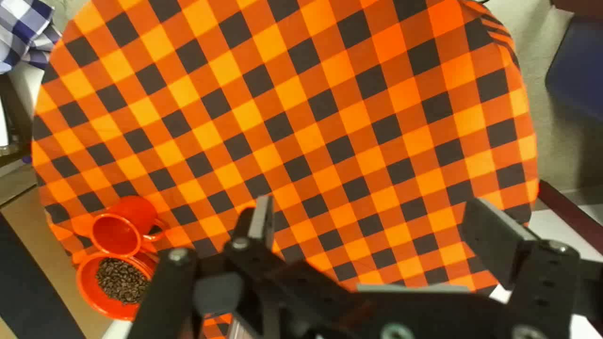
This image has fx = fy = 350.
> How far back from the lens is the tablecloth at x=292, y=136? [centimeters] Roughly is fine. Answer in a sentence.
The range from the camera to the tablecloth at x=292, y=136 is 57cm.
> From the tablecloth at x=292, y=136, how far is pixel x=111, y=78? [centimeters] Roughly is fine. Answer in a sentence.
In the real scene, the tablecloth at x=292, y=136 and pixel x=111, y=78 are separated by 30cm, point to point.
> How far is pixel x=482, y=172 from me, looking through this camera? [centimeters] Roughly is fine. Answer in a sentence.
The camera is separated from pixel x=482, y=172 by 57cm.
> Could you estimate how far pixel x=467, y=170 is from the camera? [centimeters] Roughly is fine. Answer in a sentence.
Pixel x=467, y=170 appears at a camera distance of 57cm.
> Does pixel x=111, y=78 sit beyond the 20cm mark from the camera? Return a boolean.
true
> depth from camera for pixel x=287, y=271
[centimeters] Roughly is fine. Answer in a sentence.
Measured from the camera, pixel x=287, y=271 is 9cm away.
